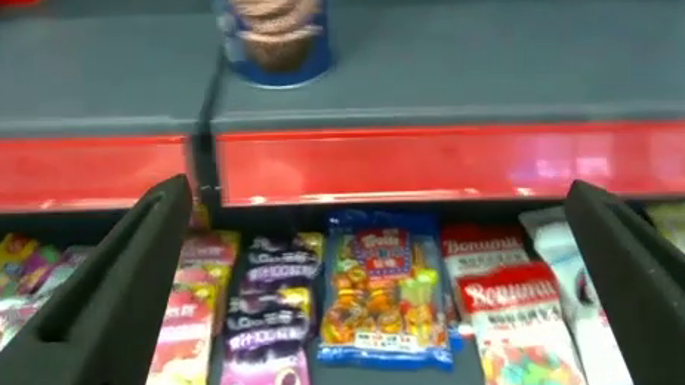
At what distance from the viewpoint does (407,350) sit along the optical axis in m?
0.569

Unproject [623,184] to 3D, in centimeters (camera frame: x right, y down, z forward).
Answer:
(15.6, -0.4, 26.8)

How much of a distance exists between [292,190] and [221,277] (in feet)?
1.382

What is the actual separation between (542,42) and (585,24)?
43 mm

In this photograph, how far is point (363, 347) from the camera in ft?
1.878

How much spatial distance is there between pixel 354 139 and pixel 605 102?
0.457 ft

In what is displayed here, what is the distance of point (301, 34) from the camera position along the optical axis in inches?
10.59

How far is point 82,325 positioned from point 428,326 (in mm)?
548

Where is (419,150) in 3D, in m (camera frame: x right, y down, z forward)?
(0.041, -0.022, 0.261)

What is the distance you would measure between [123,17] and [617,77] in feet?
1.108

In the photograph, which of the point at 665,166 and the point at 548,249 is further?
the point at 548,249

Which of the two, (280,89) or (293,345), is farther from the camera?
(293,345)

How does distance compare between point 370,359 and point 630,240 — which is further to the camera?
point 370,359

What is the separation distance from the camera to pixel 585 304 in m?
0.598

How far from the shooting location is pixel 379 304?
61.1 cm

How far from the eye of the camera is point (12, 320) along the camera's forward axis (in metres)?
0.622

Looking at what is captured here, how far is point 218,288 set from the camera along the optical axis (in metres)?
0.632

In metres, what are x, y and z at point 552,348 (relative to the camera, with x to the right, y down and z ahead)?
(0.254, 0.189, 0.576)

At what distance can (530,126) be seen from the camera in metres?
0.260

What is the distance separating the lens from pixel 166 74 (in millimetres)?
303

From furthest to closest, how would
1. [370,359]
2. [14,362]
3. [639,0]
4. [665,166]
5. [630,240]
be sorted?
[370,359]
[639,0]
[665,166]
[630,240]
[14,362]

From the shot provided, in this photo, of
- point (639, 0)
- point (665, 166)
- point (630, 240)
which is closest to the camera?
point (630, 240)

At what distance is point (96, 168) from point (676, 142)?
12.45 inches
